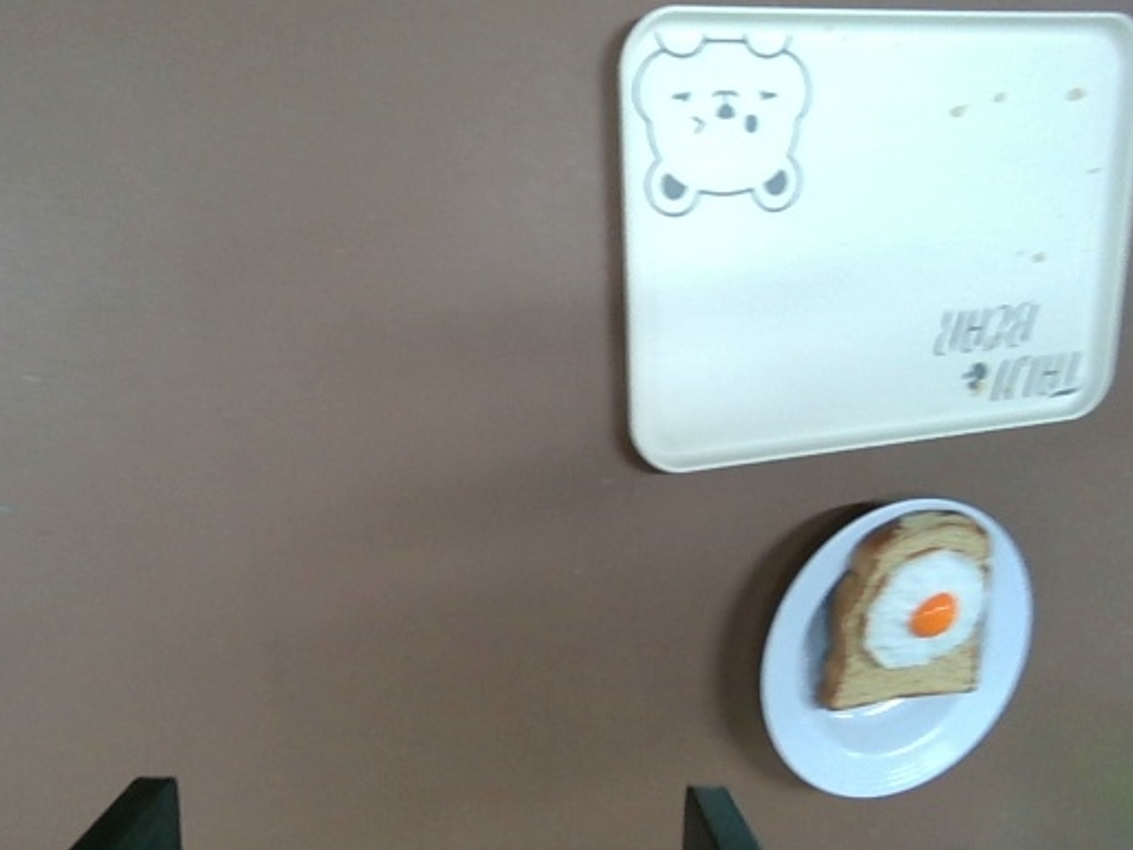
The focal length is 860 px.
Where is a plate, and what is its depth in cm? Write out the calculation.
Location: (875, 751)
Edges: (784, 760), (1007, 536)
Size in the image = √((1007 - 784)² + (760 - 536)²) = 316 px
Physical size ≈ 21.7 cm
Depth = focal length × physical size / size in the image = 860 × 21.7 / 316 = 59.1 cm
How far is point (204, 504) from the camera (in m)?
0.475
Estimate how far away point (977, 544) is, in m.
0.563
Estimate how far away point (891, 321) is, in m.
0.566
